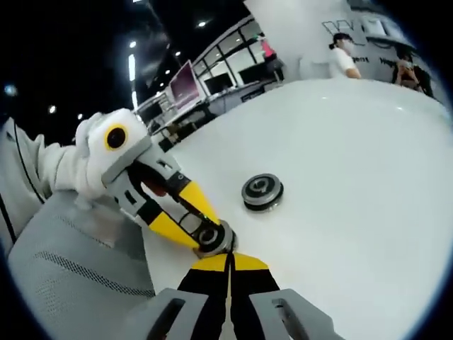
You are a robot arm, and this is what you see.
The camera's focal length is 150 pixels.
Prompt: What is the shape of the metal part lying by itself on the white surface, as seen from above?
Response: Round, like a ring

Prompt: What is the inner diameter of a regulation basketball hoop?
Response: 18 inches (about 46 cm)

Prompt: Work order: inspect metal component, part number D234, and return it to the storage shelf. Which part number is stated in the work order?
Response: The part number stated in the work order is D234.

Prompt: the wheel @ column 262, row 191 how wide
Reply in plain English.
Response: Side to side, the width of the wheel @ column 262, row 191 is about 4.2 cm.

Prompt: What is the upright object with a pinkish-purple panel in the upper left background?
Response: A computer monitor

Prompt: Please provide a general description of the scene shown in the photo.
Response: A wide-angle view shows a white tabletop with two metal parts, one of which is near the black and yellow fingers of a gripper. A second, white device with yellow and black jaws reaches in from the left. In the background, there are desks with electronic equipment and a few people in a dark-ceilinged interior.

Prompt: So how far away from us is the wheel @ column 262, row 191 in this picture? Reply in plain English.
Response: The wheel @ column 262, row 191 appears at a camera distance of 14.2 cm.

